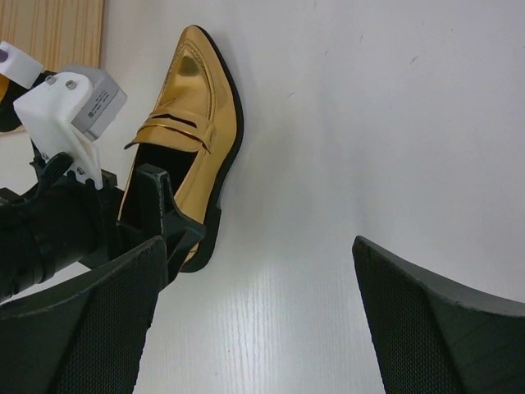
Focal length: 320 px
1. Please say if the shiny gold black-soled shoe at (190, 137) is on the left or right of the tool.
Left
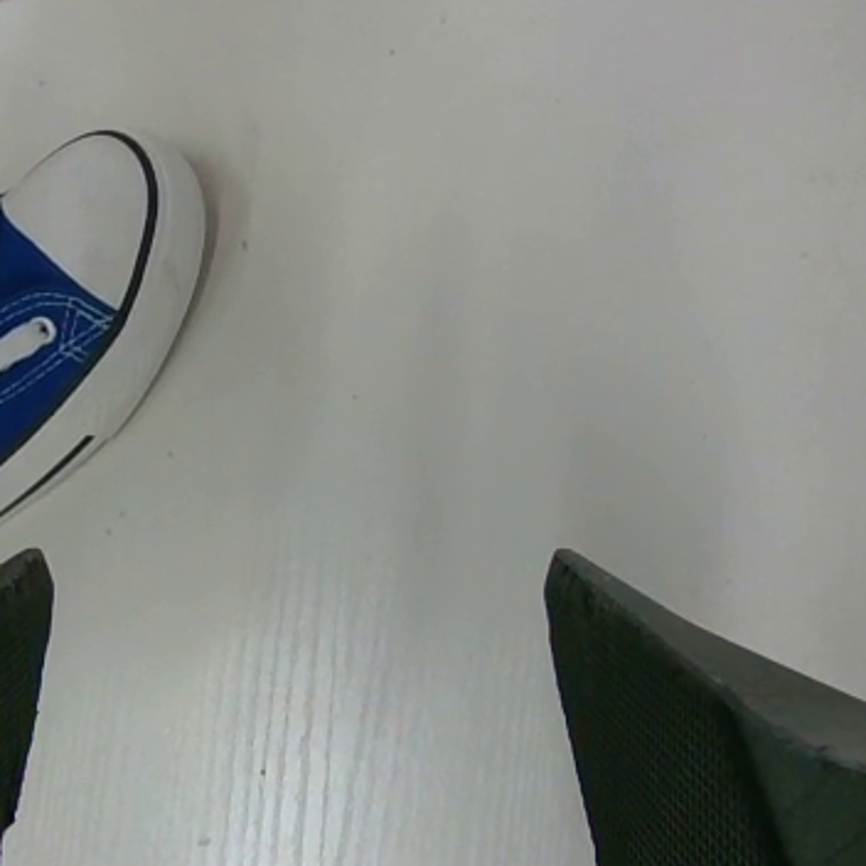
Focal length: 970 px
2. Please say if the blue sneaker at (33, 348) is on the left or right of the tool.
Left
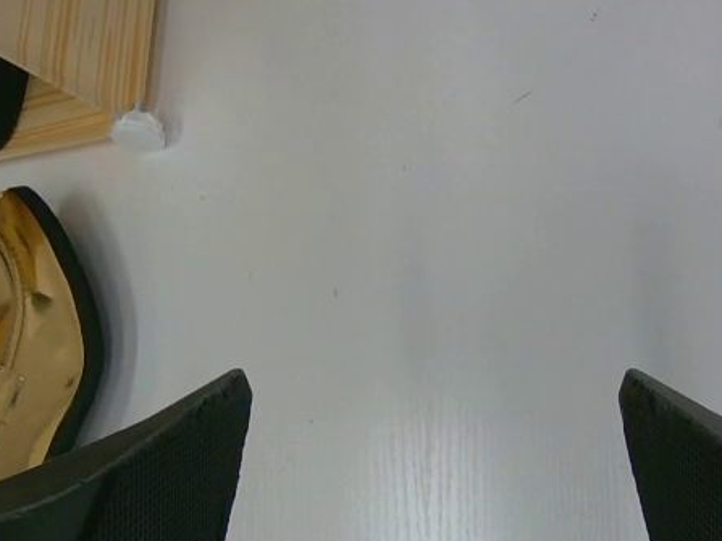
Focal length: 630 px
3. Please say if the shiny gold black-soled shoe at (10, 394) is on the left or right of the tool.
Left
